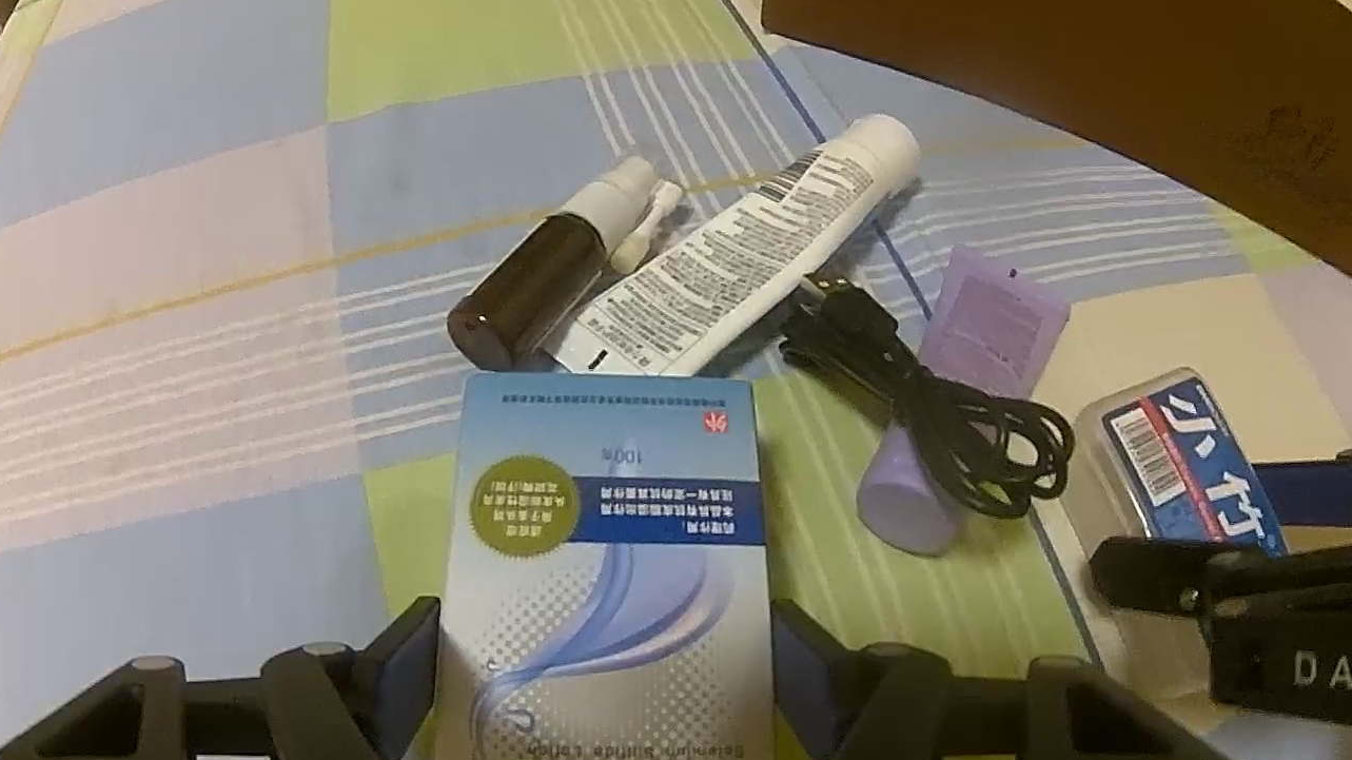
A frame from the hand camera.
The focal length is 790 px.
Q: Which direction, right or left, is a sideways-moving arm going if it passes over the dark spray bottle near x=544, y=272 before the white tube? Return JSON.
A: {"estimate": "right"}
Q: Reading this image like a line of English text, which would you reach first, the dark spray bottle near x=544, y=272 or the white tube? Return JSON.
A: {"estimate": "the dark spray bottle"}
